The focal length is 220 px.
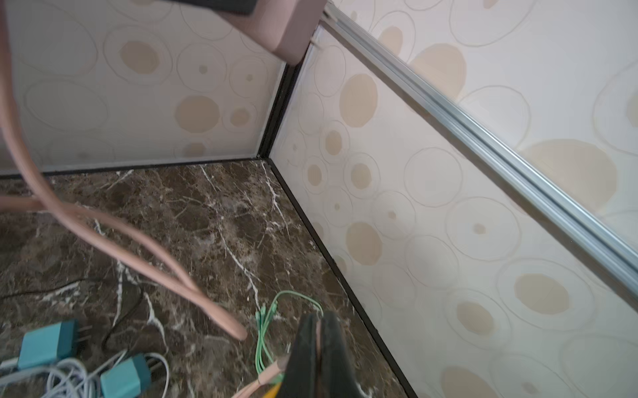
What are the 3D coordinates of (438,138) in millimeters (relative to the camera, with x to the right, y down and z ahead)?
(213, -96, 396)

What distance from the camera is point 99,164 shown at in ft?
1.70

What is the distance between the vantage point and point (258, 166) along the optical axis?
69.8 cm

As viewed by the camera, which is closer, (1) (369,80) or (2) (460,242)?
(2) (460,242)

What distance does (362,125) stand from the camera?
0.51 meters

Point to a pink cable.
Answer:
(273, 372)

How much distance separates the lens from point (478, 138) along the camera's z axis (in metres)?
0.33

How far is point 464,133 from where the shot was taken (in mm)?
338

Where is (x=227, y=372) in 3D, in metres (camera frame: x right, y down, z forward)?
(-0.149, 0.269, 0.363)

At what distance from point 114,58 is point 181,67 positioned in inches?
4.23

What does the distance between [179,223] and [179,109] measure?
25.8 centimetres

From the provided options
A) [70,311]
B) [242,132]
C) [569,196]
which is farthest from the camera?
[242,132]

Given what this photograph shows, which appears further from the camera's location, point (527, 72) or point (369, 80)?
point (369, 80)

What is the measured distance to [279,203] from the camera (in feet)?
2.11

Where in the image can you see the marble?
(103, 234)

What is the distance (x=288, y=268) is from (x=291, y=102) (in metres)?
0.44

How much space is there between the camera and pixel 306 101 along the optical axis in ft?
2.02

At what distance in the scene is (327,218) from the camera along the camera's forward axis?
2.082 ft

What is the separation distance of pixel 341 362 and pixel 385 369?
0.54 meters
